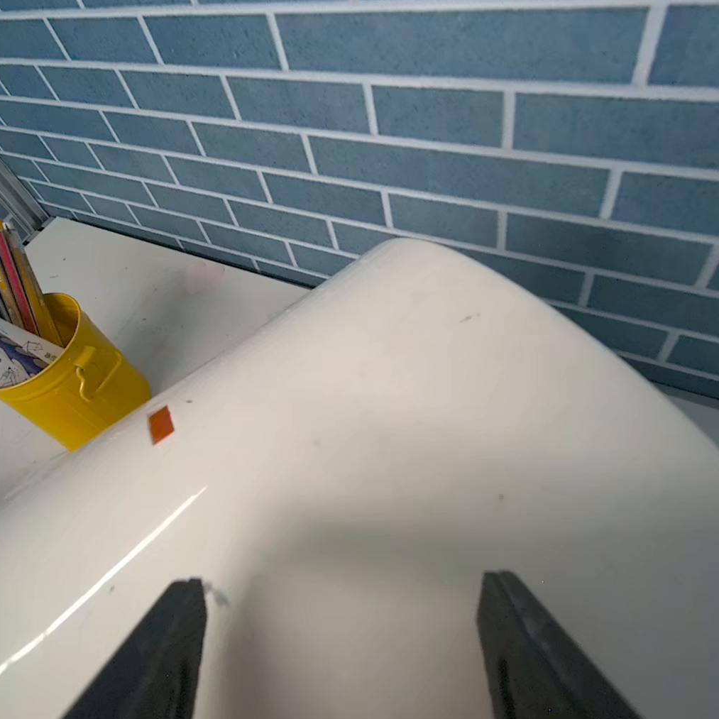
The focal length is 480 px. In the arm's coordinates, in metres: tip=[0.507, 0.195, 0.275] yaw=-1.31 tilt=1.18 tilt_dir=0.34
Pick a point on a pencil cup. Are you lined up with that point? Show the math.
Pencil cup: at (88, 390)
Going straight down, the gripper lands at: (340, 604)
Gap right in the image: about -0.244 m
Gap up in the image: about 0.192 m
Image right, in the arm's axes = (cos(yaw), sin(yaw)) = (cos(-1.31), sin(-1.31)) = (0.258, -0.966)
Image up, in the arm's axes = (-sin(yaw), cos(yaw)) = (0.966, 0.258)
Move = gap right * image right + gap up * image up = -0.244 * (0.258, -0.966) + 0.192 * (0.966, 0.258) = (0.123, 0.285) m
New position = tip + move = (0.507, 0.195) + (0.123, 0.285) = (0.630, 0.480) m
Length of the move = sqrt(0.123^2 + 0.285^2) = 0.310 m
Lined up (within 0.02 m)? 0.310 >= 0.02, so no
